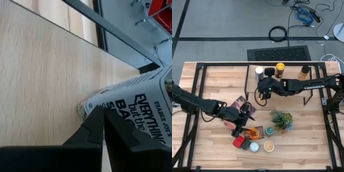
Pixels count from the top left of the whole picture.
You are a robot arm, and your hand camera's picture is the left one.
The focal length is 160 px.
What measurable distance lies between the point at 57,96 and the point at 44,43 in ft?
0.15

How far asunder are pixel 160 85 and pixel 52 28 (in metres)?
0.10

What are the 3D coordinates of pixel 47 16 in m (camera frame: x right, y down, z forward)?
(-0.082, -0.152, 0.336)

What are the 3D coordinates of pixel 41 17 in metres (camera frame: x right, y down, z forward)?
(-0.038, -0.058, 0.132)

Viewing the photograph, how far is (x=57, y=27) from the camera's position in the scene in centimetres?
14.2

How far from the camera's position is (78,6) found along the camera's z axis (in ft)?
0.37

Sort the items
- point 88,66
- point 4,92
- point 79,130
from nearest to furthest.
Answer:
point 79,130
point 4,92
point 88,66

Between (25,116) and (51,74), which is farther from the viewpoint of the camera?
(51,74)

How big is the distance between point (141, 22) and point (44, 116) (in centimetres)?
296.4

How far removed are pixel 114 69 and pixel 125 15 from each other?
262.4 cm

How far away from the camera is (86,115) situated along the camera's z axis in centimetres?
12.8

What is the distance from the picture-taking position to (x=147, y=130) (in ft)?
0.35

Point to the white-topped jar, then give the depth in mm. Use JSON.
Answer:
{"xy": [160, 110], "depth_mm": 98}

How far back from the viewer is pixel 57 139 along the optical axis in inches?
4.43

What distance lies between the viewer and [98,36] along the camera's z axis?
43.9cm

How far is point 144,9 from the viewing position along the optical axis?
276.8 centimetres

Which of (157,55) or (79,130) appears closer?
(79,130)

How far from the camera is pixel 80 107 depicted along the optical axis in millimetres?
131
